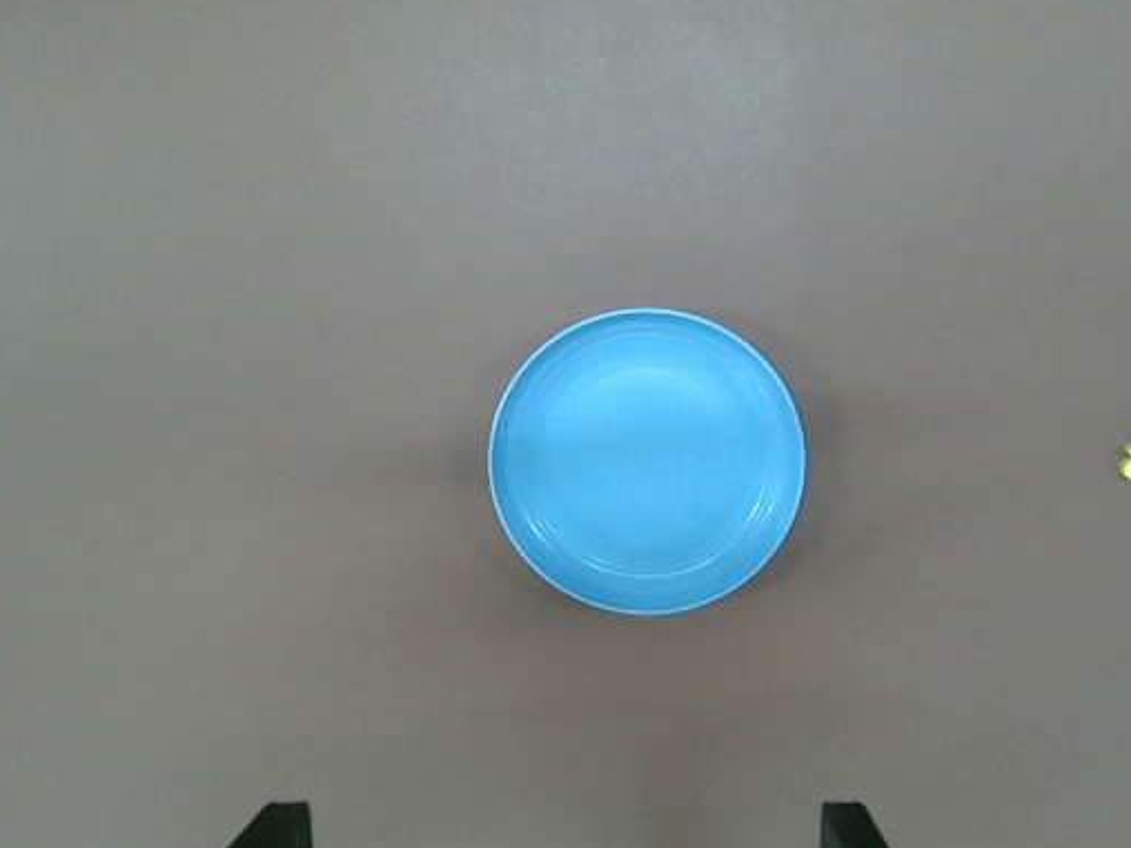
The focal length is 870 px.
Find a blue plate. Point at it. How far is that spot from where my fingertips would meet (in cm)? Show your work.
Where the fingertips would meet: at (569, 821), depth ≈ 16.4 cm
Blue plate: at (648, 441), depth ≈ 55.2 cm
Ahead = object depth - fingertip depth = 55.2 - 16.4 = 38.8 cm
Right of the fingertips ≈ 2.6 cm
Down from the fingertips ≈ -9.6 cm
Total distance = √(ahead² + right² + down²) = √(38.8² + 2.6² + (-9.6)²) = 40.1 cm
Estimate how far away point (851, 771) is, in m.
0.622
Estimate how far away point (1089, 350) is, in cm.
53.4
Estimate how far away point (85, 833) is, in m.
0.655
